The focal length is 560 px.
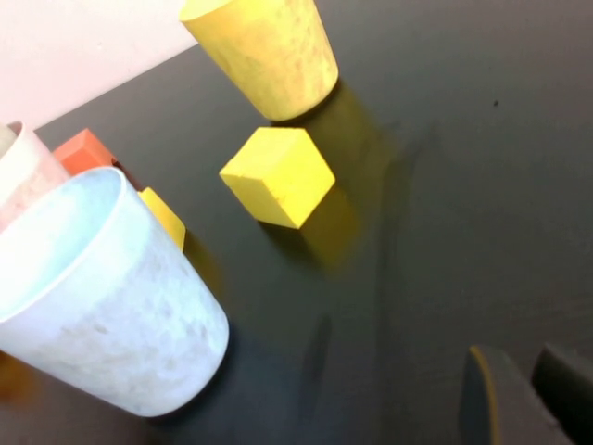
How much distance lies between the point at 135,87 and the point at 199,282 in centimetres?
34.4

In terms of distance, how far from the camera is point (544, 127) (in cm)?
20.9

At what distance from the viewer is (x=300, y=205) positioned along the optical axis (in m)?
0.24

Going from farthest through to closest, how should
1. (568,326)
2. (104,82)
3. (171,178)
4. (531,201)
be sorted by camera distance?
1. (104,82)
2. (171,178)
3. (531,201)
4. (568,326)

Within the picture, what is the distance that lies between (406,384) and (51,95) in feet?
1.81

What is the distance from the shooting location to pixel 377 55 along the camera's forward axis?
310 mm

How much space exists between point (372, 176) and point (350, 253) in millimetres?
42

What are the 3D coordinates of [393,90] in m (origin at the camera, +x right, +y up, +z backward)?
(0.052, 0.069, -0.278)

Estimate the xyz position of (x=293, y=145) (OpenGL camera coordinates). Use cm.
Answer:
(0.2, 3.5, -23.1)

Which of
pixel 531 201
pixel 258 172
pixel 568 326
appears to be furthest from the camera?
pixel 258 172

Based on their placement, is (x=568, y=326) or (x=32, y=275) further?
(x=32, y=275)

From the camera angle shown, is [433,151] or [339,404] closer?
[339,404]

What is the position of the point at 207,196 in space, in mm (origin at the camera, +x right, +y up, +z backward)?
(-45, 18, -305)

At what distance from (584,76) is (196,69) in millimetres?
311

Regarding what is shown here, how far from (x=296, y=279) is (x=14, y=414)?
15.1cm

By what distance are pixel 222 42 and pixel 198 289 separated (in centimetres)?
13.6

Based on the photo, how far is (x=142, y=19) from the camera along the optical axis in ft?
1.76

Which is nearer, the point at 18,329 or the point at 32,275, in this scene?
the point at 18,329

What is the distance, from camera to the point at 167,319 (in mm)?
198

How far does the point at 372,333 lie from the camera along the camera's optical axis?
0.613 ft

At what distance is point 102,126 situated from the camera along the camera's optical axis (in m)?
0.48

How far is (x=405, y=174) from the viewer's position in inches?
9.11

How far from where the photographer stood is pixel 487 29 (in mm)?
271
